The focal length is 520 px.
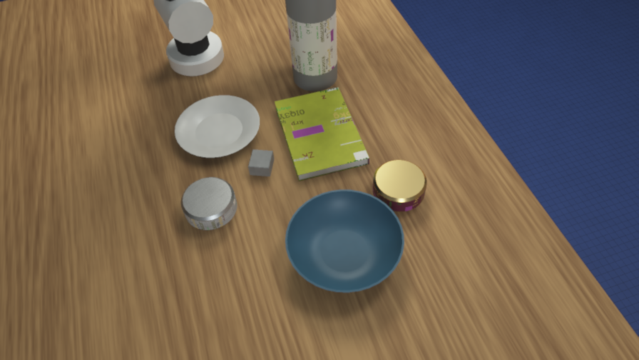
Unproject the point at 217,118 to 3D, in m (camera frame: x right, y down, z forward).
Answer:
(-0.189, -0.114, 0.966)

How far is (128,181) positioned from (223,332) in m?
0.332

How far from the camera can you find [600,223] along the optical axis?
160.9 centimetres

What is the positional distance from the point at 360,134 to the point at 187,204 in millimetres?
327

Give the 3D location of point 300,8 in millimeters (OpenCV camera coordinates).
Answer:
(-31, -285, 862)

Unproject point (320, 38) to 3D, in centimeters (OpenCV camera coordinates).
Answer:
(0.2, -24.7, 91.1)

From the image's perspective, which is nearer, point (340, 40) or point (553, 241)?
point (553, 241)

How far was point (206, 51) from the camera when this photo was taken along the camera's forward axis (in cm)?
103.8

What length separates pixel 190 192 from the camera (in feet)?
2.710

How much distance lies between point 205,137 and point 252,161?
12.2cm

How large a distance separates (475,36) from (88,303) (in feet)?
6.251

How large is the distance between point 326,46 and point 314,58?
0.099 ft

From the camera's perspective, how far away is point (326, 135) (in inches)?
35.91

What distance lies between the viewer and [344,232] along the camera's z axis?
2.642ft

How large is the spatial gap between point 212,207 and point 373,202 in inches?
9.80

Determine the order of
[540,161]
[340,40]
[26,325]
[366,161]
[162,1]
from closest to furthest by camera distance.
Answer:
1. [26,325]
2. [366,161]
3. [162,1]
4. [340,40]
5. [540,161]

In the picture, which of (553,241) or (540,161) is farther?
(540,161)

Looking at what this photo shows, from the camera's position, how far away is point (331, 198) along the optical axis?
0.811m

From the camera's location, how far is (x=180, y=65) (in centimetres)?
102.5

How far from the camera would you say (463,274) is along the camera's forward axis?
75.8 centimetres

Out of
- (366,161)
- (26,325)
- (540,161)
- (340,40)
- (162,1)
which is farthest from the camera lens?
(540,161)

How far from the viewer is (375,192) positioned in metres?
0.828

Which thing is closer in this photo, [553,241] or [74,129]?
[553,241]
